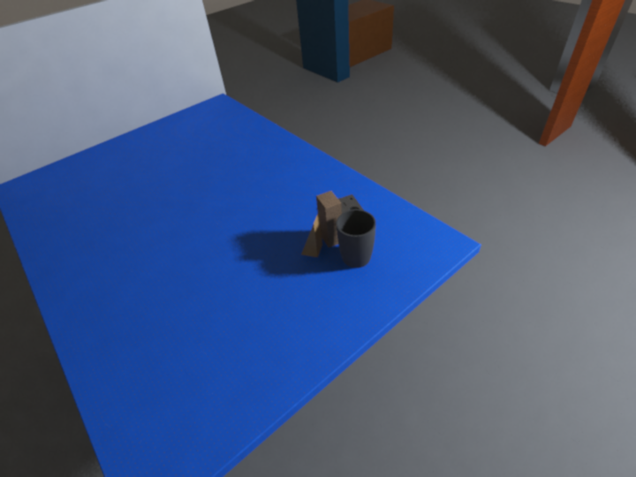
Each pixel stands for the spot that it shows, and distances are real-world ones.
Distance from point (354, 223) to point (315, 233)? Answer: 3.6 in
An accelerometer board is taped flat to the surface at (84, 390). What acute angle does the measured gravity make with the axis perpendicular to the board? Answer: 0°
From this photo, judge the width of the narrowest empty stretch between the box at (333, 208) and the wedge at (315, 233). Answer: 0.3 in
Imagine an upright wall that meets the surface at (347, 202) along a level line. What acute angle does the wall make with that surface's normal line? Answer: 1°
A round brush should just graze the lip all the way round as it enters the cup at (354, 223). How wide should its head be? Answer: 3.0 in
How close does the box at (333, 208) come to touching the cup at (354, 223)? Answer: 0.6 in
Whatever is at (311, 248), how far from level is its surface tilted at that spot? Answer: 90°
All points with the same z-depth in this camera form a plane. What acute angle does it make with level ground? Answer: 45°
